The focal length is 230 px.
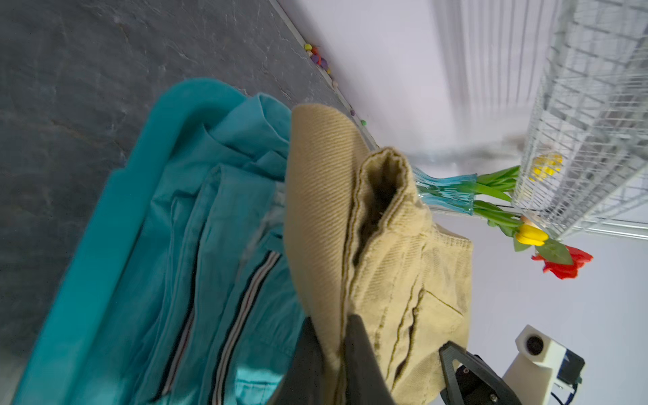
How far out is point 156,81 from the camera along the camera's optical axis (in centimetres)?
18.9

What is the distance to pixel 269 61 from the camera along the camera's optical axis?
10.78 inches

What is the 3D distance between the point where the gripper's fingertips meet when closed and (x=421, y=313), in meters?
0.117

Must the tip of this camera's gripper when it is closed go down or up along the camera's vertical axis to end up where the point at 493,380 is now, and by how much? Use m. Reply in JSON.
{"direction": "down", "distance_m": 0.115}

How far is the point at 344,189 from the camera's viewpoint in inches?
3.39

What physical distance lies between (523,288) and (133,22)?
35.18 inches

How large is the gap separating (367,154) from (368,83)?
1.117 ft

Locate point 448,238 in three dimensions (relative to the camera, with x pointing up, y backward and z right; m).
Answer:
(-0.034, -0.213, 0.116)

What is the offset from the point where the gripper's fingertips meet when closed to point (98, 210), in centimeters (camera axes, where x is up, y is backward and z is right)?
(4.6, -0.3, -9.9)

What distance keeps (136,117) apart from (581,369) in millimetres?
461

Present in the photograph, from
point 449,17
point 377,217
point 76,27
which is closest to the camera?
point 377,217

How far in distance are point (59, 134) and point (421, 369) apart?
324 millimetres

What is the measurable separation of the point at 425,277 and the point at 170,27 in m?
0.287

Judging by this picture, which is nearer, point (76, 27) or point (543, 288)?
point (76, 27)

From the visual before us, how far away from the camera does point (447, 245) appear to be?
0.698 feet

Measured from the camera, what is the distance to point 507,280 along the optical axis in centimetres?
64.0

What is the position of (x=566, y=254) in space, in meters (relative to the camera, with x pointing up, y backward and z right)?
(-0.094, -0.415, 0.444)

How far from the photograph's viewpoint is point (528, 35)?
9.83 inches

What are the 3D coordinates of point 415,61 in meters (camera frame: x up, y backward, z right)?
(0.183, -0.322, 0.129)

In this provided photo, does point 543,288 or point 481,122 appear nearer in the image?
point 481,122

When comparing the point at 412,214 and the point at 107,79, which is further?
the point at 107,79

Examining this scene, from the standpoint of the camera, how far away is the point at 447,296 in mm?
211

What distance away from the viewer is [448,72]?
0.322 metres

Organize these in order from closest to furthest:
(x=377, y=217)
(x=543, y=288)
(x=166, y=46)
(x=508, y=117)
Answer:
(x=377, y=217) → (x=166, y=46) → (x=508, y=117) → (x=543, y=288)

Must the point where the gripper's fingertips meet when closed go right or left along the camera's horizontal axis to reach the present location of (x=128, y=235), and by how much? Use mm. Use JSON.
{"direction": "left", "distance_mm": 93}

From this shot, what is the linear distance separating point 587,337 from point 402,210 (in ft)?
2.603

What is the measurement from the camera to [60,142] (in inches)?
5.94
